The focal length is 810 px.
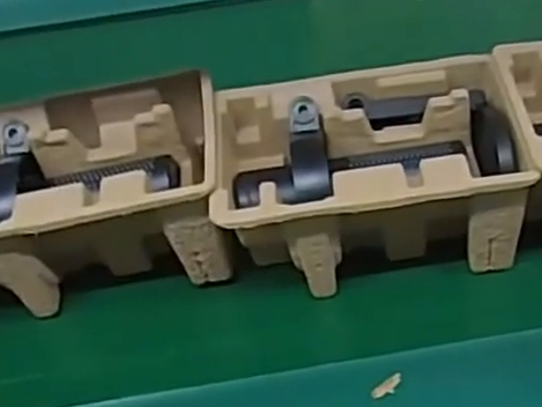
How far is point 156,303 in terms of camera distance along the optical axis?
2.206 feet

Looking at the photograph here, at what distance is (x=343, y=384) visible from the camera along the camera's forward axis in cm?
54.4

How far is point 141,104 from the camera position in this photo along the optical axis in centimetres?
66.4

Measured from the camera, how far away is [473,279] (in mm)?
621

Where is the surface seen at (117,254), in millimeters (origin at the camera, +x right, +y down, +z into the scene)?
(-118, 41, 649)

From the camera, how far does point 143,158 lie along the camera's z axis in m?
0.635

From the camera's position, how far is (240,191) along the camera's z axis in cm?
60.3

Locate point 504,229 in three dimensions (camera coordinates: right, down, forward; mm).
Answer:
(171, 19, 573)

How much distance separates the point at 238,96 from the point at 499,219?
0.726ft

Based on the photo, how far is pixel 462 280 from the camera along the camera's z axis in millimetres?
623

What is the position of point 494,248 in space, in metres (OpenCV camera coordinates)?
(0.167, 0.033, 0.586)

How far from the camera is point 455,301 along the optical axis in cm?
62.6

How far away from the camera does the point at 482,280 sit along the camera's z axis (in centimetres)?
61.9
